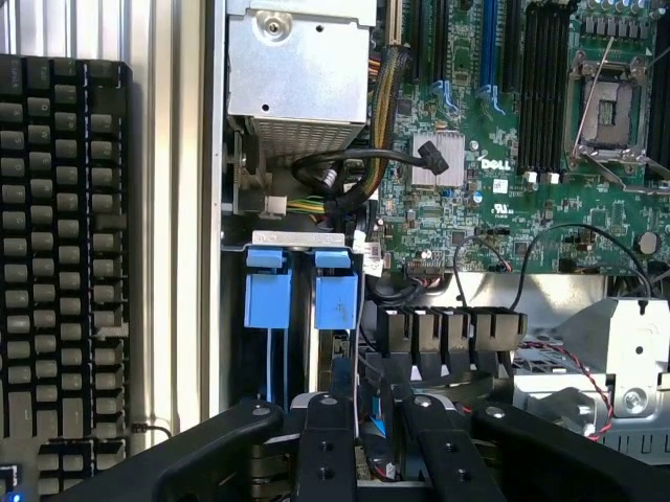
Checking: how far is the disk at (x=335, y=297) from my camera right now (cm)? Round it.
20 cm
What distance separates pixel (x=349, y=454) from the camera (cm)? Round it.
8 cm
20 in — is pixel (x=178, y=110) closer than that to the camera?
yes
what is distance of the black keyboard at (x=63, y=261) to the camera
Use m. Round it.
0.30 m
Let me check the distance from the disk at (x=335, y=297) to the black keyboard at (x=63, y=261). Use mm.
223 mm
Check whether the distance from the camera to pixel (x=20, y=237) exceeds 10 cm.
yes
